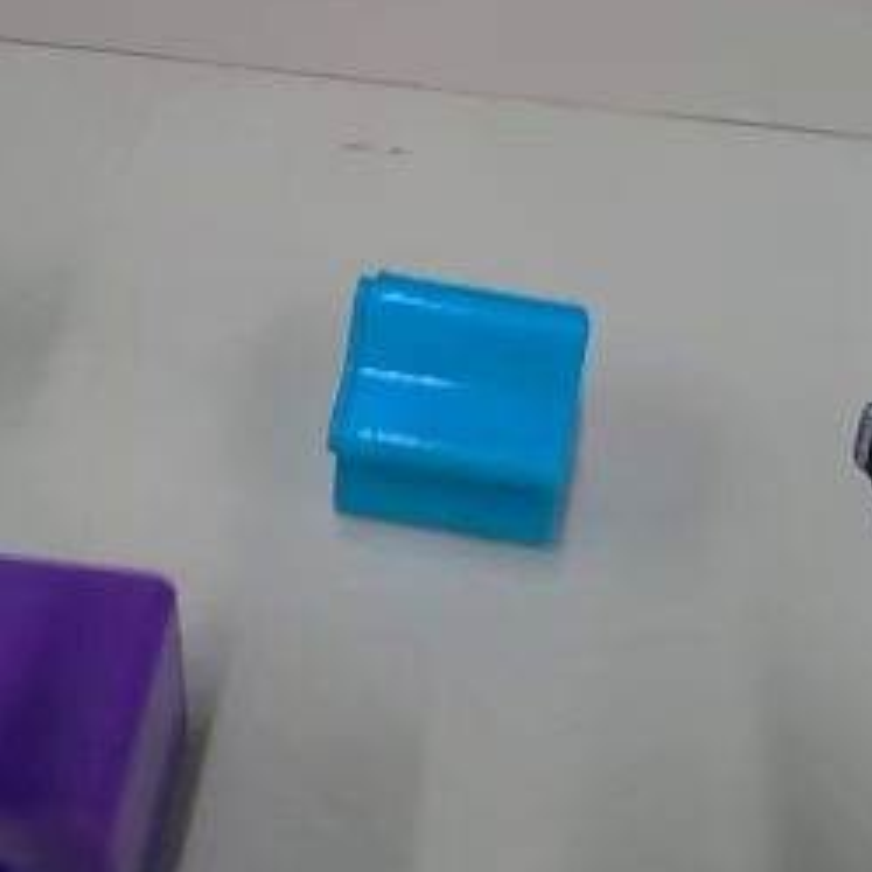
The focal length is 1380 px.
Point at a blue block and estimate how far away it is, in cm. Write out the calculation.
Location: (457, 400)
Opposite edges: (436, 531), (478, 290)
Size in the image = √((478 − 436)² + (531 − 290)²) = 245 px
Physical size ≈ 3.2 cm
Depth = focal length × physical size / size in the image = 1380 × 3.2 / 245 = 18.0 cm
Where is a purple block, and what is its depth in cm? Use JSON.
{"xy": [29, 747], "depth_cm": 13.0}
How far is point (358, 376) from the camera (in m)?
0.18
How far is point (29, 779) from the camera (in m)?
0.13
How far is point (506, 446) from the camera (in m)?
0.17
